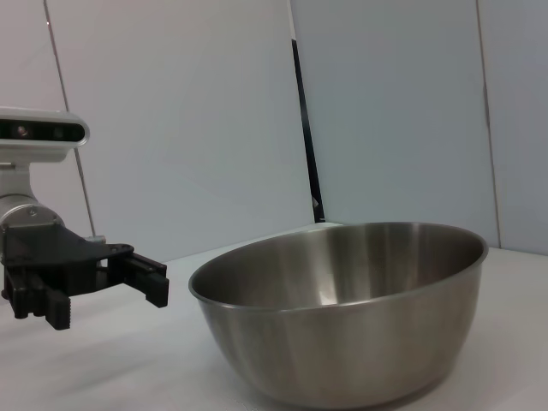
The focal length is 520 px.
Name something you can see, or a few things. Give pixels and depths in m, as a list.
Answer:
- bowl (342, 325): 0.289 m

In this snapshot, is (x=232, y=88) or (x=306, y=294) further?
(x=232, y=88)

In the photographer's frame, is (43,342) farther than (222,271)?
Yes

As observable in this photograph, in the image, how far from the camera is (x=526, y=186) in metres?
0.61

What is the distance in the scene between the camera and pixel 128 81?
2.699ft

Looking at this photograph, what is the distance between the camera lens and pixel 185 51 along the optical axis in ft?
2.82

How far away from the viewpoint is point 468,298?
1.056 ft

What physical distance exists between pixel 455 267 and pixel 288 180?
613mm

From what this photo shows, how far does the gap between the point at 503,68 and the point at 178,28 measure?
50.8 centimetres

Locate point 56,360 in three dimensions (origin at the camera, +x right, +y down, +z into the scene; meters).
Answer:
(-0.220, 0.151, 0.514)

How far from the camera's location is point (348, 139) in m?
0.90

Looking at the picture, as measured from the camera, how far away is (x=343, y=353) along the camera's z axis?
298 mm

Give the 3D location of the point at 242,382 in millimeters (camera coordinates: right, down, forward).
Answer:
(-29, 138, 409)

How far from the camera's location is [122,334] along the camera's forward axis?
1.833 feet

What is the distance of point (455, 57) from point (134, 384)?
0.53 meters

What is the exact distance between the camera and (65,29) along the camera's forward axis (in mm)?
773

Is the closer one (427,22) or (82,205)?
(427,22)

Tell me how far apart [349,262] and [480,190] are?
0.29 metres
